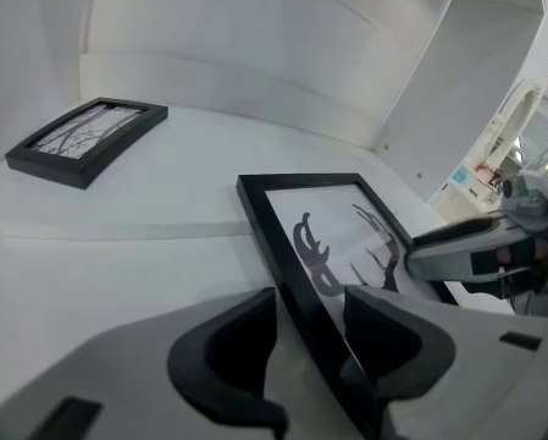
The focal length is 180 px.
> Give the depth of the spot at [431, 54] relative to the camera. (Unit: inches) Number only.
9.2
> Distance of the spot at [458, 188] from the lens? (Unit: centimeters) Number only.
60.7
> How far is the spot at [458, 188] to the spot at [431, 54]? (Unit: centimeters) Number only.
69.2
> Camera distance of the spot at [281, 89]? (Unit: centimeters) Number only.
31.4
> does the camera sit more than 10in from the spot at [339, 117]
Yes
